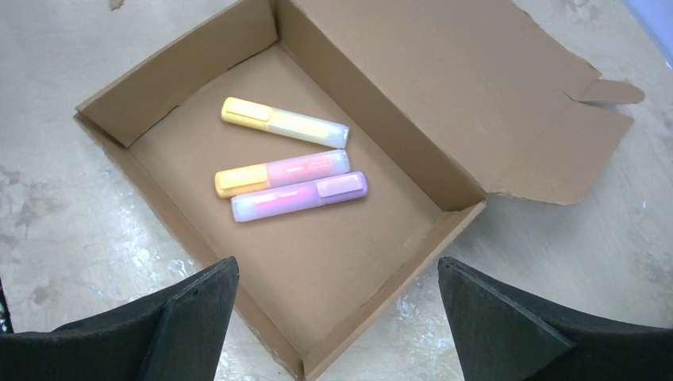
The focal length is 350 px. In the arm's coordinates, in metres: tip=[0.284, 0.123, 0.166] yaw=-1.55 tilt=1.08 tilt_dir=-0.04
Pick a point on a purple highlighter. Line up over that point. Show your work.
Purple highlighter: at (274, 202)
Where the gripper would land: (321, 272)
Gap right in the image ~ -0.042 m
Gap up in the image ~ 0.057 m
Image right, in the arm's axes = (cos(yaw), sin(yaw)) = (cos(-1.55), sin(-1.55)) = (0.021, -1.000)
Image up, in the arm's axes = (-sin(yaw), cos(yaw)) = (1.000, 0.021)
Move = gap right * image right + gap up * image up = -0.042 * (0.021, -1.000) + 0.057 * (1.000, 0.021) = (0.056, 0.043) m
New position = tip + move = (0.284, 0.123) + (0.056, 0.043) = (0.340, 0.166) m
Length of the move = sqrt(0.056**2 + 0.043**2) = 0.071 m
Already lined up (within 0.02 m)? 0.071 >= 0.02, so no
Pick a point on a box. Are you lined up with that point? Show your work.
Box: at (461, 94)
Where the gripper would land: (321, 272)
Gap right in the image ~ 0.118 m
Gap up in the image ~ 0.151 m
Image right, in the arm's axes = (cos(yaw), sin(yaw)) = (cos(-1.55), sin(-1.55)) = (0.021, -1.000)
Image up, in the arm's axes = (-sin(yaw), cos(yaw)) = (1.000, 0.021)
Move = gap right * image right + gap up * image up = 0.118 * (0.021, -1.000) + 0.151 * (1.000, 0.021) = (0.153, -0.115) m
New position = tip + move = (0.284, 0.123) + (0.153, -0.115) = (0.437, 0.008) m
Length of the move = sqrt(0.153**2 + (-0.115)**2) = 0.191 m
Lined up (within 0.02 m)? 0.191 >= 0.02, so no
